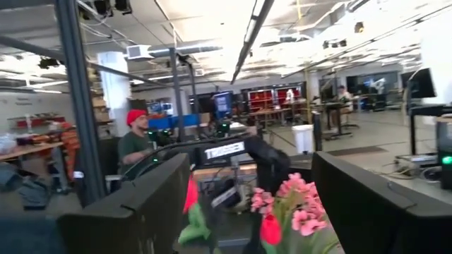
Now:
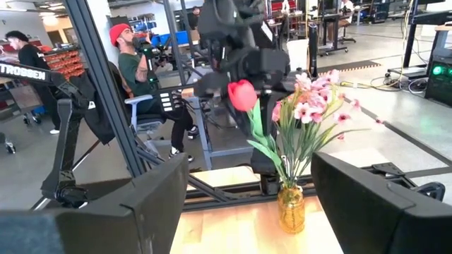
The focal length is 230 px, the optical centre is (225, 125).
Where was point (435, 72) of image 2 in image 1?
[445, 161]
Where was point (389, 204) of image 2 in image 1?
on the gripper
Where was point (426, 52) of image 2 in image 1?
[431, 141]
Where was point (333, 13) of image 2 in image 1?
[334, 101]
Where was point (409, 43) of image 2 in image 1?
[411, 133]
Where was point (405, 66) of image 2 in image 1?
[412, 154]
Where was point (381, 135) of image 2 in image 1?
hidden
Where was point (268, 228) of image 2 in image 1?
out of view
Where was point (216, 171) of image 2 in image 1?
out of view
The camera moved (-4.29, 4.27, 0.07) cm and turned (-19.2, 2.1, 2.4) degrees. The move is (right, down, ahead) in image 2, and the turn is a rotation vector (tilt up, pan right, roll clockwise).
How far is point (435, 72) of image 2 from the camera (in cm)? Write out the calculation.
In image 1: (445, 161)
Lens distortion: small
Without the rotation = (445, 161) rotated by (19.2, -2.1, -2.4) degrees = (431, 74)
Disparity in x = 431 - 435 = -4 px, too small to triangulate
Depth by eye ~ 270.1 cm
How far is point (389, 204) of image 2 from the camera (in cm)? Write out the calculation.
In image 1: it moves with the camera, so can't triangulate
Depth by eye ~ 6.1 cm
